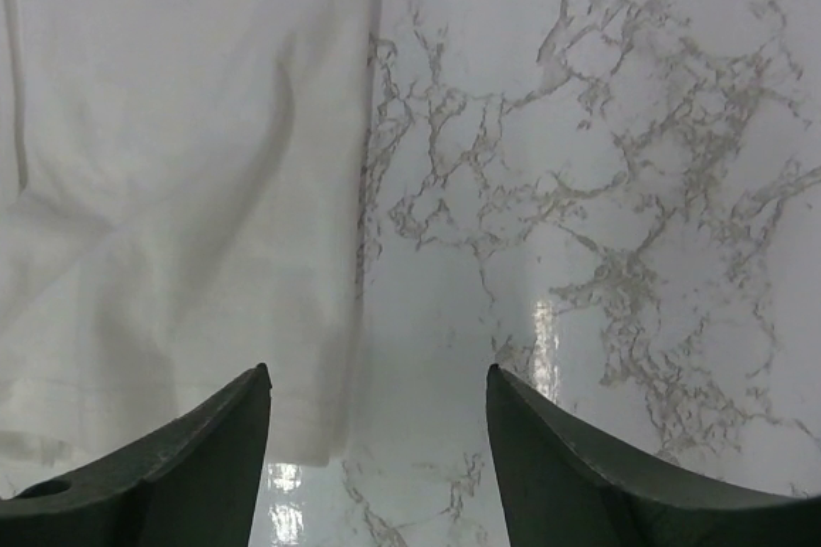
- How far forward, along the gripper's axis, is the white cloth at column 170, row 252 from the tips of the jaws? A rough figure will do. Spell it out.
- Six centimetres.
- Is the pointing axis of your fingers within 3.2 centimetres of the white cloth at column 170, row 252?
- No.
